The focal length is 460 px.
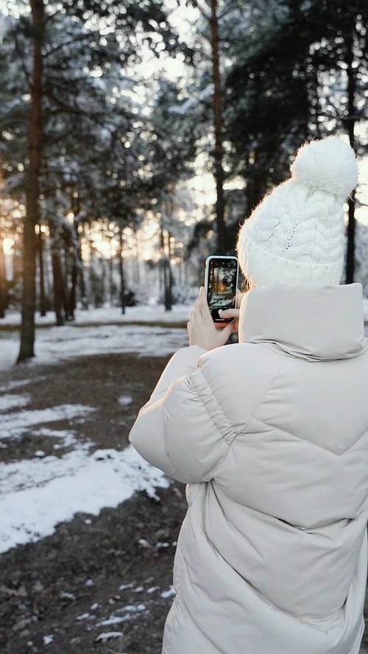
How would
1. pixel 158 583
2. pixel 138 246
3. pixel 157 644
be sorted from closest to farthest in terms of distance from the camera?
pixel 157 644
pixel 158 583
pixel 138 246

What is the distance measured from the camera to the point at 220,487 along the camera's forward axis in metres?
1.30

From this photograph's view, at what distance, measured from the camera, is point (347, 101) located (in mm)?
11766

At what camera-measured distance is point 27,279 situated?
11.9 metres

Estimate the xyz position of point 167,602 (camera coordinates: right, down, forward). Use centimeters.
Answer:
(-12, 197, 330)

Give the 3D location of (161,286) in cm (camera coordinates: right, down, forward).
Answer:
(-217, -391, 4453)

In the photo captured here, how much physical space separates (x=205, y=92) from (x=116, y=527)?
11312 millimetres

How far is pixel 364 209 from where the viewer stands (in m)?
12.6

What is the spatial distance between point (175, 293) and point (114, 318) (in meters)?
9.34

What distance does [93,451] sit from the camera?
582 cm

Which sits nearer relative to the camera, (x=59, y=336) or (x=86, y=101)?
(x=86, y=101)

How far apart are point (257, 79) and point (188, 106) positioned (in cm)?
230

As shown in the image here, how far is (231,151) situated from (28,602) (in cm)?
1049

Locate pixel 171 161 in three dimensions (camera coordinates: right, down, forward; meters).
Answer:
(-0.33, -4.29, 11.95)

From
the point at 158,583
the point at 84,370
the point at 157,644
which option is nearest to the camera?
the point at 157,644

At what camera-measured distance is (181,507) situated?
15.5ft

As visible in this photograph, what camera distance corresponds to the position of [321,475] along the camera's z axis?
1.25m

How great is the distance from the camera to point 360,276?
1888 cm

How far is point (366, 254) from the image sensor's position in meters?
16.1

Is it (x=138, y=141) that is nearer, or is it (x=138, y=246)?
(x=138, y=141)

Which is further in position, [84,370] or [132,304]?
[132,304]

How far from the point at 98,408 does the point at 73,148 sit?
29.4 feet

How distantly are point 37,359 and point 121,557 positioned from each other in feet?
30.1
